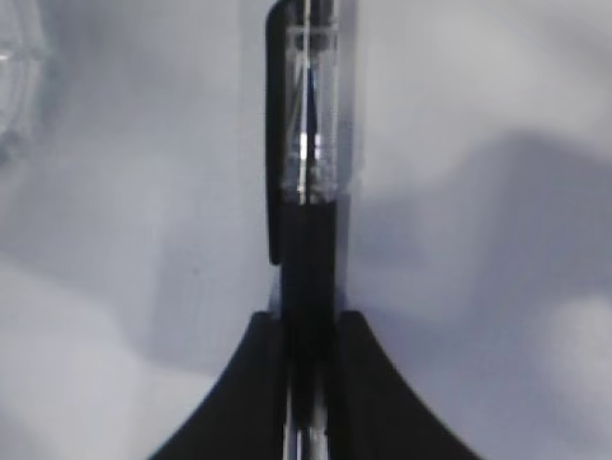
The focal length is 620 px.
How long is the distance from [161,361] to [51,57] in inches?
2.52

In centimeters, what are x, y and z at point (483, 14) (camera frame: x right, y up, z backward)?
(3.0, 3.7, -10.4)

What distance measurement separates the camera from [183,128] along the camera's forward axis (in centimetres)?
11.7

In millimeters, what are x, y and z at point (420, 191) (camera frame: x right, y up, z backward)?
(21, 7, -113)

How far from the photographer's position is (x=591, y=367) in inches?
4.62

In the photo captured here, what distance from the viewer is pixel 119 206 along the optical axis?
124 mm

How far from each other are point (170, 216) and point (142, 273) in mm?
14

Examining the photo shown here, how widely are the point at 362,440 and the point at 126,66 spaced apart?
79mm

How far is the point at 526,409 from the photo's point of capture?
0.121 metres

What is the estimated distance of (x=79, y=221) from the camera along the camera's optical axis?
12.6cm

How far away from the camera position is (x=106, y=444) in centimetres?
13.9

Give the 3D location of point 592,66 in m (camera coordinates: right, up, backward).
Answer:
(0.048, 0.027, -0.104)

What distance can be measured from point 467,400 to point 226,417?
2.31 inches

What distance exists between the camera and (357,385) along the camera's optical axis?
0.090 m

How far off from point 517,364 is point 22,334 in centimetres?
10.1

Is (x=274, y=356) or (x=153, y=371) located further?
(x=153, y=371)

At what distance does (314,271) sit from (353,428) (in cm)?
3.4

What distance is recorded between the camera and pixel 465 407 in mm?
123

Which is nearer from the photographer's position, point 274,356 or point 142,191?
point 274,356

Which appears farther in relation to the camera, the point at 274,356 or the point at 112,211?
the point at 112,211

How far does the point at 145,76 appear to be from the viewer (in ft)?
0.381
